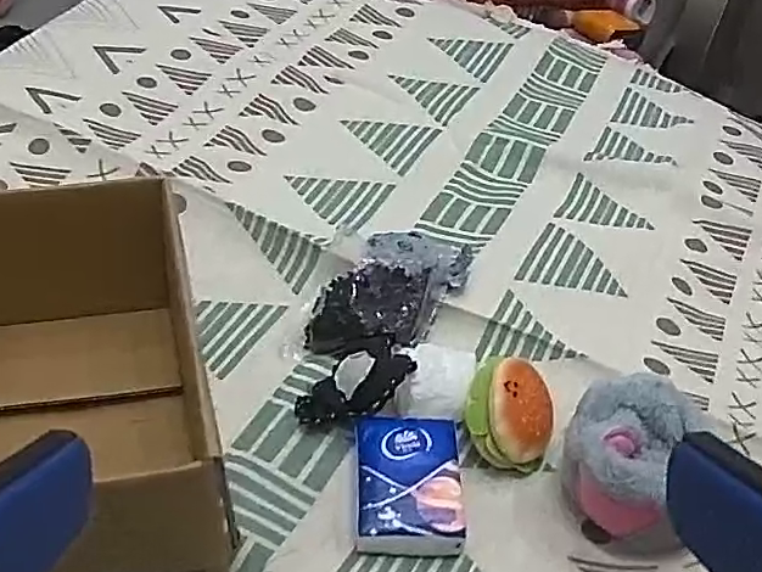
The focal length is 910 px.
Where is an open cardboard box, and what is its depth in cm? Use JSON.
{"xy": [38, 374], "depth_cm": 47.2}
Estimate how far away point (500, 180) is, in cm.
66.7
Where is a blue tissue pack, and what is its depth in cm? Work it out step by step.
Pixel: (409, 483)
Opposite edges: (357, 484), (462, 486)
Size in pixels = sqrt((462 - 357)^2 + (486 - 484)^2) = 105 px
Actual size: about 5.1 cm
Depth = focal length * actual size / size in pixels = 910 * 5.1 / 105 = 44.2 cm
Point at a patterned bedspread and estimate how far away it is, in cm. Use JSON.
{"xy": [513, 143], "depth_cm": 70.7}
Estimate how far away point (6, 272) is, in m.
0.478
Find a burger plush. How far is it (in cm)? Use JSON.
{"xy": [509, 416], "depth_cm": 45.0}
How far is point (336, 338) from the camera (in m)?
0.505
